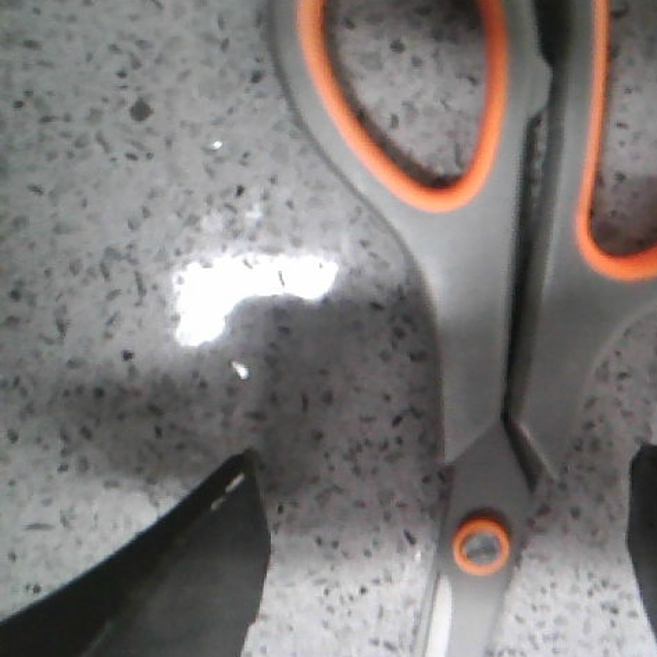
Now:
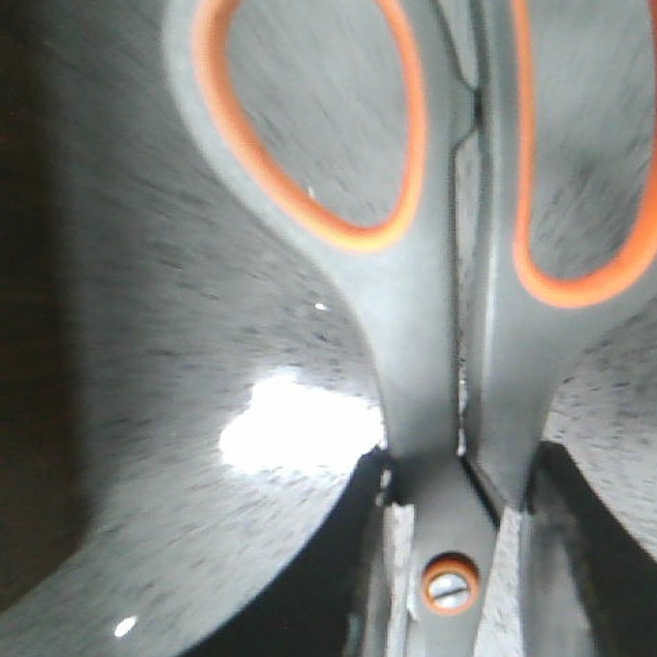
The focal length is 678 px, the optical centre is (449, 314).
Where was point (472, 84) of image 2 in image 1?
moved
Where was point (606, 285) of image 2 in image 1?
moved
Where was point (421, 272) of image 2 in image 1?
moved
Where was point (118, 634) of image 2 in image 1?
out of view
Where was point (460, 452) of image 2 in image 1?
moved
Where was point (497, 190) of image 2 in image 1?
moved
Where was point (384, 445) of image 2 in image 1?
moved
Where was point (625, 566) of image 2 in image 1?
on the gripper
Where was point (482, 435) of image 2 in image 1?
moved
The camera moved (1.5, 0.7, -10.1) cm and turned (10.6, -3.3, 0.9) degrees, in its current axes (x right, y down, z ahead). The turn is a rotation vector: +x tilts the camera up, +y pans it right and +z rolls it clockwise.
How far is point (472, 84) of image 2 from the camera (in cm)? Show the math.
Match in image 1: it moved, so can't triangulate
Depth ≈ 9.9 cm
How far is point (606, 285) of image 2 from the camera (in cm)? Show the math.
Match in image 1: it moved, so can't triangulate
Depth ≈ 10.5 cm
